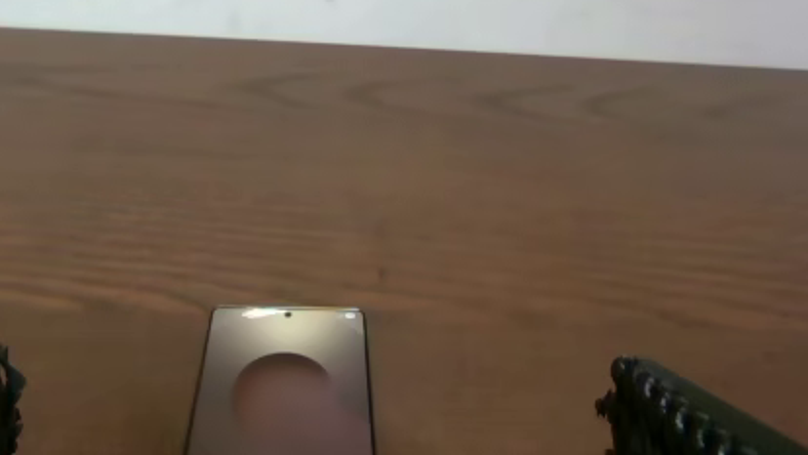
Relative to my fingers, the phone @ <285, 422> is on my left.
Counting only the direction the gripper points, the phone @ <285, 422> is ahead of the jaw tips by 12 cm.
In the gripper frame, the vertical correction needed to align with the phone @ <285, 422> is 15 cm down.
